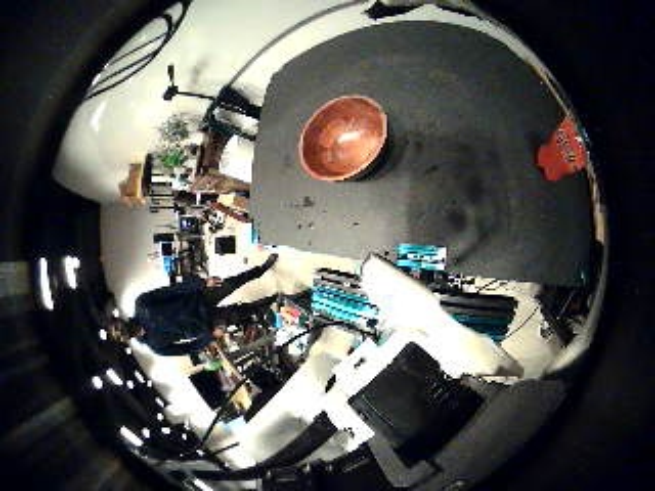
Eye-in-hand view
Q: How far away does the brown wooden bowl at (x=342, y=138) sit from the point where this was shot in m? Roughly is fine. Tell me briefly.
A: Around 0.33 metres.
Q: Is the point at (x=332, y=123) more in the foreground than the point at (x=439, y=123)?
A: no
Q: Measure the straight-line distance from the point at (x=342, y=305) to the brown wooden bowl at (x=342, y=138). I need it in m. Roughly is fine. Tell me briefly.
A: It's about 0.47 metres.
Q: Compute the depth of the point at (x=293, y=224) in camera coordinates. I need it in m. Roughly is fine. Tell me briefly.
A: The depth is 0.46 metres.
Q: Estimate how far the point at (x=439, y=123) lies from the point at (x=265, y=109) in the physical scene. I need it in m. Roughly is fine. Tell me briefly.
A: Estimated: 0.70 metres.
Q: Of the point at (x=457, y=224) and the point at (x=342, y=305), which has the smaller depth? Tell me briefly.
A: The point at (x=457, y=224), by the look of it.
